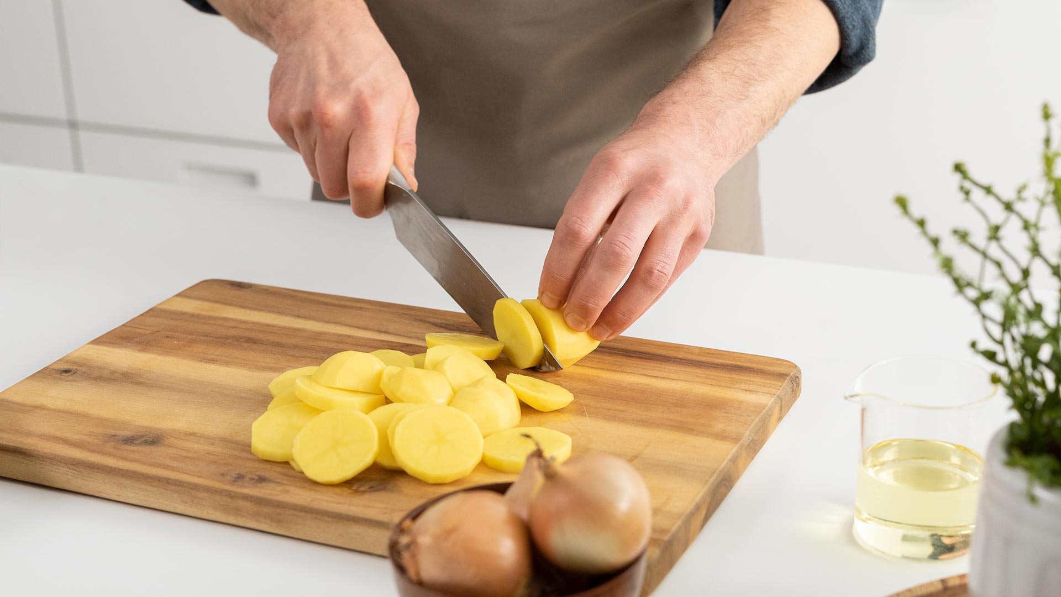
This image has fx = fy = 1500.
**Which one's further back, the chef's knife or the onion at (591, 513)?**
The chef's knife is further.

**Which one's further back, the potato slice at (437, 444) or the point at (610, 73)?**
The point at (610, 73) is further.

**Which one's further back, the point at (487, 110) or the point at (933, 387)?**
The point at (487, 110) is further.

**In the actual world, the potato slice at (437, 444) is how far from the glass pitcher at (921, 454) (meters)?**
Somewhere around 0.290 meters.

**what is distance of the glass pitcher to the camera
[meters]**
It's roughly 0.871 meters from the lens.

